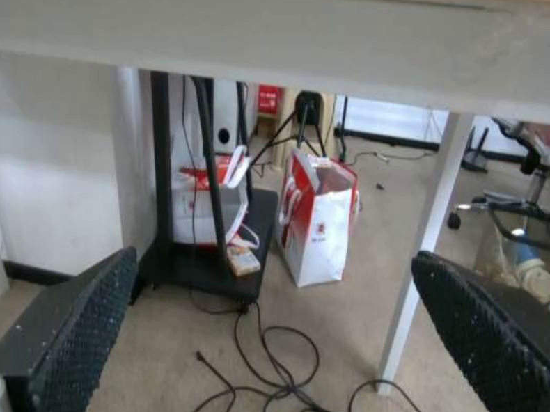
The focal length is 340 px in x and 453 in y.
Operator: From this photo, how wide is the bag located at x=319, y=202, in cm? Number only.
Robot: 27.7
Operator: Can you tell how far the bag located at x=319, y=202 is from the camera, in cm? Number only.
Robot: 115.4
